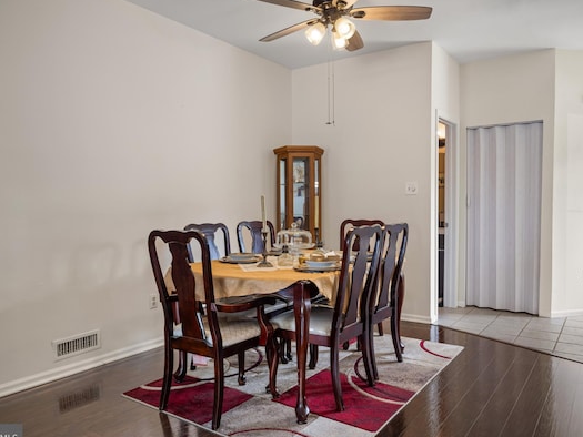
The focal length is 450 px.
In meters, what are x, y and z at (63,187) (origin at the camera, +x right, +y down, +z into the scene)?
(-1.51, -0.20, 3.01)

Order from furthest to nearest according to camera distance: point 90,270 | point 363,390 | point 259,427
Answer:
1. point 90,270
2. point 363,390
3. point 259,427

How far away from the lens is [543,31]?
390cm

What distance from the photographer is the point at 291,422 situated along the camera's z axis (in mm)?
2310

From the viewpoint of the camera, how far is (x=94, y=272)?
3208mm

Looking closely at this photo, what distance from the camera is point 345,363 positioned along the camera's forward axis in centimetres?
316

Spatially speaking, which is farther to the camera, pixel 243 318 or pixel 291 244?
pixel 291 244

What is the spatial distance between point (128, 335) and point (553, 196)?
4143 millimetres

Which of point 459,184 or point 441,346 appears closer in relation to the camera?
point 441,346

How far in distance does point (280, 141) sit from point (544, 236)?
2930 mm

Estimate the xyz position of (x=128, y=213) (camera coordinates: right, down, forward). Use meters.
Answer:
(-1.23, -0.04, 3.41)

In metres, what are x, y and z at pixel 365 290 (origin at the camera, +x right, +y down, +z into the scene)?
(0.44, 0.42, 2.64)

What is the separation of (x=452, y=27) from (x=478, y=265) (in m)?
2.55

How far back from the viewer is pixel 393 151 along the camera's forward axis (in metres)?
4.40

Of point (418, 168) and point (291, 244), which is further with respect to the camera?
point (418, 168)

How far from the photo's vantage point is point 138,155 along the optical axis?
11.4 ft

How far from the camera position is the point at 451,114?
467 centimetres

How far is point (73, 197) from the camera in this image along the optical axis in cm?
306

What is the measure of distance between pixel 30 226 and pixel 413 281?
10.6 ft

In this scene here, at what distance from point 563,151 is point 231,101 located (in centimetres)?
335

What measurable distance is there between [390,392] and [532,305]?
2.74m

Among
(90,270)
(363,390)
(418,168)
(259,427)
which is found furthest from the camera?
(418,168)

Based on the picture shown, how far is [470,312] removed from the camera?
15.5ft
